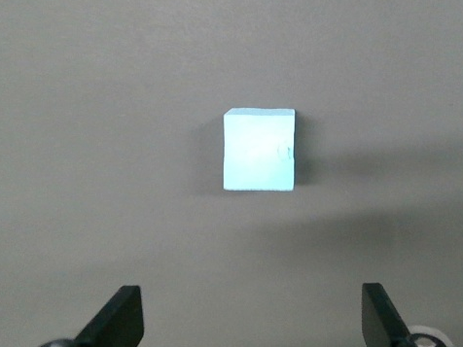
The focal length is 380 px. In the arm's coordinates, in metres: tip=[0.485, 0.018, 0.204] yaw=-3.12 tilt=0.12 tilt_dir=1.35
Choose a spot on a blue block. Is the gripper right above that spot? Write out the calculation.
Blue block: at (258, 133)
Spot straight below the gripper: (273, 186)
Error right in the image ≈ -0.008 m
Error up in the image ≈ 0.059 m
Image right, in the arm's axes = (cos(yaw), sin(yaw)) = (cos(-3.12), sin(-3.12)) = (-1.000, -0.022)
Image up, in the arm's axes = (-sin(yaw), cos(yaw)) = (0.022, -1.000)
Move = error right × image right + error up × image up = -0.008 × (-1.000, -0.022) + 0.059 × (0.022, -1.000) = (0.009, -0.059) m
New position = tip + move = (0.485, 0.018) + (0.009, -0.059) = (0.494, -0.041) m
Length of the move = √(0.009² + (-0.059)²) = 0.060 m
Lined up (within 0.02 m)? 0.060 ≥ 0.02, so no
